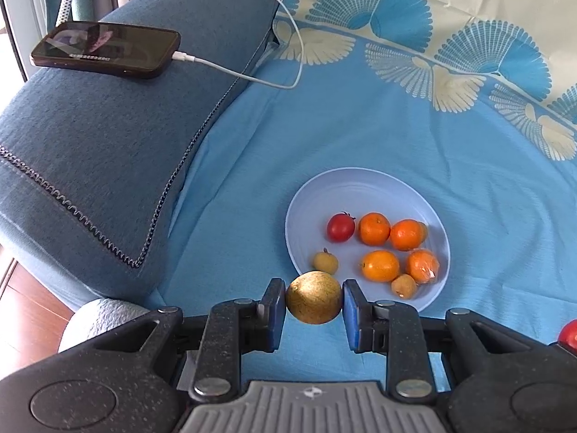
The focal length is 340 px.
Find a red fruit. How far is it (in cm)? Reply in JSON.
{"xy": [341, 225], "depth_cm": 37.5}
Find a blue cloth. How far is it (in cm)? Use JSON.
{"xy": [549, 246], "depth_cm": 44.7}
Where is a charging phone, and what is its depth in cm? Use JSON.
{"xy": [113, 49], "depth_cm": 26.9}
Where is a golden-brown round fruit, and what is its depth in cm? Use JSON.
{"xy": [313, 294], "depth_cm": 13.0}
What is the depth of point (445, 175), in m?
0.492
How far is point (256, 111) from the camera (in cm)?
48.6
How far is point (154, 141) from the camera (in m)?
0.298
